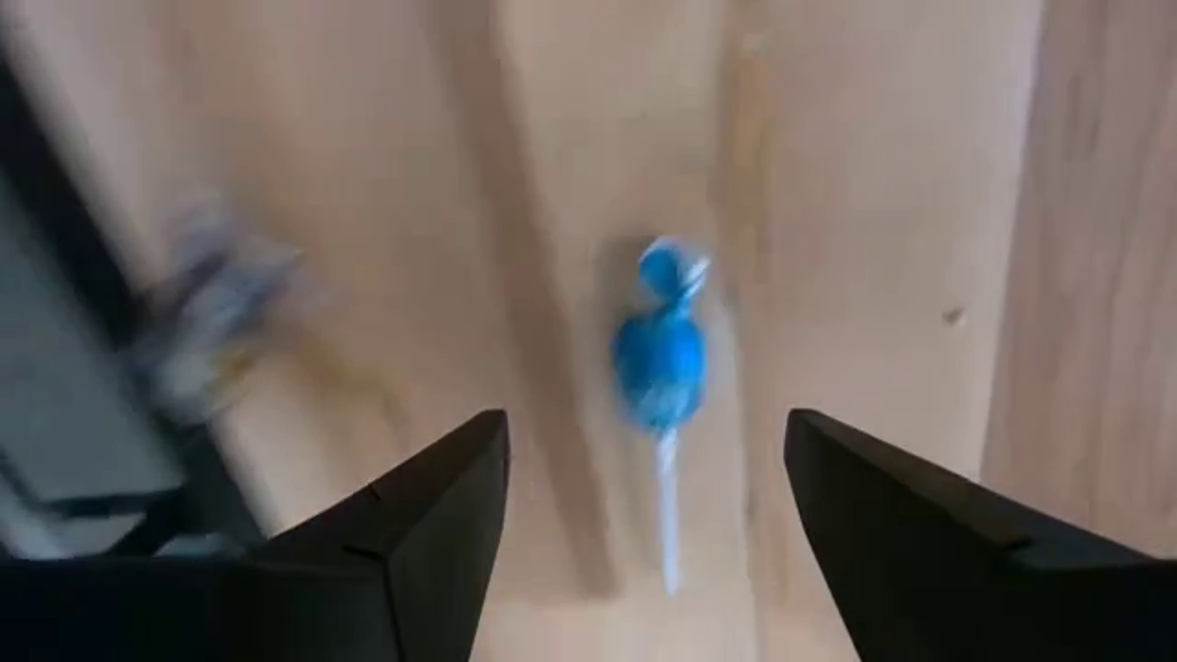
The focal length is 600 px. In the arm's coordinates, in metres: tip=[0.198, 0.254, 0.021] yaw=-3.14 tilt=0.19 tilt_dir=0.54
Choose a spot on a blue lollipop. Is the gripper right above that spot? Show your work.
Blue lollipop: at (657, 368)
Where the gripper would land: (665, 385)
Offset right in the image ≈ -0.002 m
Offset up in the image ≈ 0.003 m
Image right, in the arm's axes = (cos(yaw), sin(yaw)) = (cos(-3.14), sin(-3.14)) = (-1.000, -0.002)
Image up, in the arm's axes = (-sin(yaw), cos(yaw)) = (0.002, -1.000)
Move = offset right * image right + offset up * image up = -0.002 * (-1.000, -0.002) + 0.003 * (0.002, -1.000) = (0.002, -0.003) m
Target = tip + move = (0.198, 0.254) + (0.002, -0.003) = (0.200, 0.251) m
Distance to move = sqrt(0.002^2 + (-0.003)^2) = 0.004 m
Lined up (within 0.02 m)? 0.004 < 0.02, so yes
